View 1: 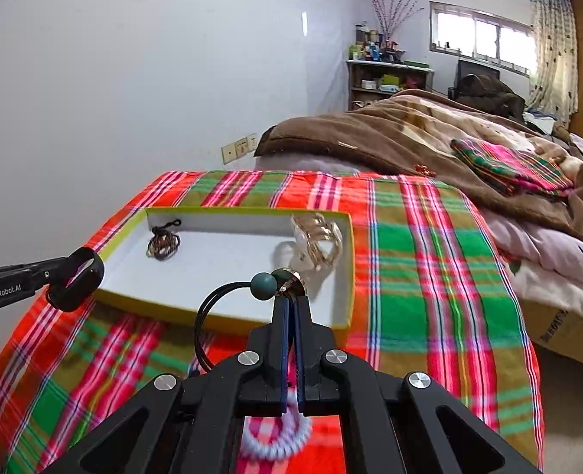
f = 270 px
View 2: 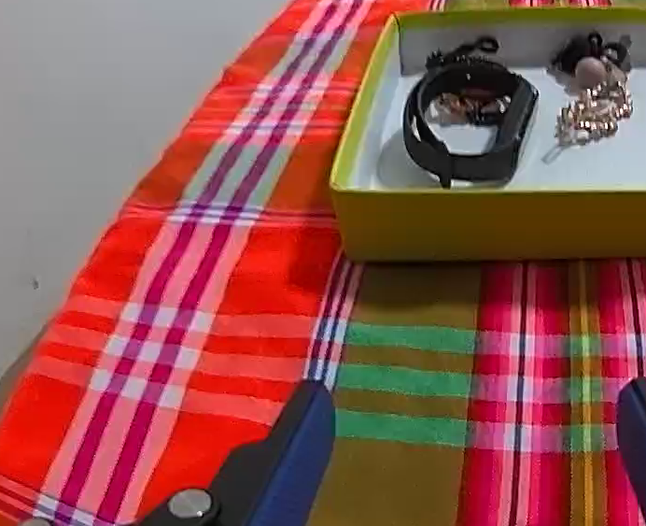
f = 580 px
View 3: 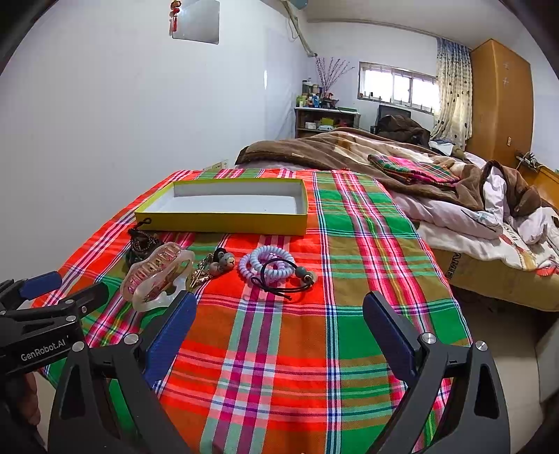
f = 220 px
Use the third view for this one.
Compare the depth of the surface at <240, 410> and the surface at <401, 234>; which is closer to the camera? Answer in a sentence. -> Weighing the surface at <240, 410> against the surface at <401, 234> for camera distance, the nearer is the surface at <240, 410>.
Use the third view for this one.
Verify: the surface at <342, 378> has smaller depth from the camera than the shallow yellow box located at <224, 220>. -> yes
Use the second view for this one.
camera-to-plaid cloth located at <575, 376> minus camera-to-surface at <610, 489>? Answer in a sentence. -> Depth-wise, the plaid cloth located at <575, 376> exceeds the surface at <610, 489> by 2.6 centimetres.
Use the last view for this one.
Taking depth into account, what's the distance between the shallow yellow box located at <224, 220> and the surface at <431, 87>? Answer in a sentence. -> Between the shallow yellow box located at <224, 220> and the surface at <431, 87>, the distance is 293.8 centimetres.
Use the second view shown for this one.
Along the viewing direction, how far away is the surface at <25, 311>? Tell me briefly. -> The depth at the surface at <25, 311> is 82.1 centimetres.
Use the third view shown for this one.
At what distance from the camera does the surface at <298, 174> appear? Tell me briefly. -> The surface at <298, 174> is at a depth of 52.4 centimetres.
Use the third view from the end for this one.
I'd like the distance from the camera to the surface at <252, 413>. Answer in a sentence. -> The camera is separated from the surface at <252, 413> by 6.3 centimetres.
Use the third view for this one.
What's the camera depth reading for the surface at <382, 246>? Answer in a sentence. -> The estimated depth of the surface at <382, 246> from the camera is 28.1 centimetres.
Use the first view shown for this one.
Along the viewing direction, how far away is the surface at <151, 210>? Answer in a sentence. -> The distance from the camera to the surface at <151, 210> is 33.4 centimetres.
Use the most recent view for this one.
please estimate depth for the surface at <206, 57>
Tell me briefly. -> The surface at <206, 57> is at a depth of 93.1 centimetres.
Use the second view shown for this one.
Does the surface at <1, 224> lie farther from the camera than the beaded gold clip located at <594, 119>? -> yes
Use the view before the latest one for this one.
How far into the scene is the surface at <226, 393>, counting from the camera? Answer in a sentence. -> Looking through the camera, the surface at <226, 393> is about 18.3 centimetres away.
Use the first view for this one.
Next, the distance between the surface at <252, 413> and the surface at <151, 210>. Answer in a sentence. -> The segment joining the surface at <252, 413> and the surface at <151, 210> has a length of 34.0 centimetres.
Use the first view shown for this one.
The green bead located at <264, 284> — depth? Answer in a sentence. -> From the lens, the green bead located at <264, 284> is about 12.4 centimetres away.
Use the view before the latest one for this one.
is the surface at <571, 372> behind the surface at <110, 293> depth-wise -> no
